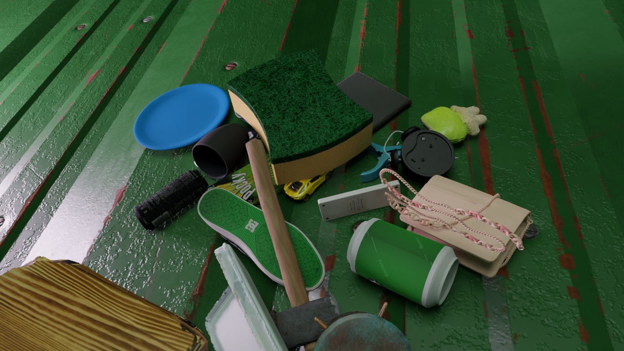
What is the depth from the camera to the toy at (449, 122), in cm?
82.7
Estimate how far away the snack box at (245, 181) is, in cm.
83.3
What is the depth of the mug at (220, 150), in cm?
88.9
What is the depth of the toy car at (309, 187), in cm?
81.5
